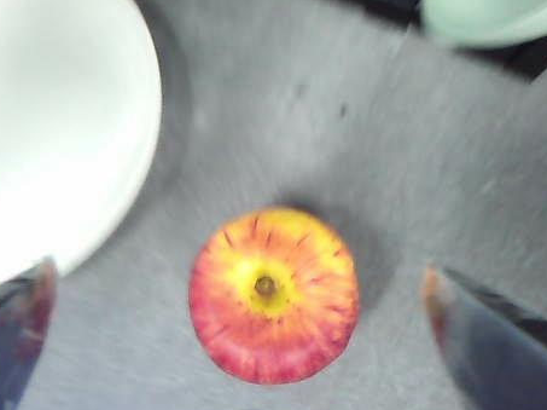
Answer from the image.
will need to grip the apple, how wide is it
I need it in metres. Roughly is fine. 0.06
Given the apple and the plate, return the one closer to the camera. apple
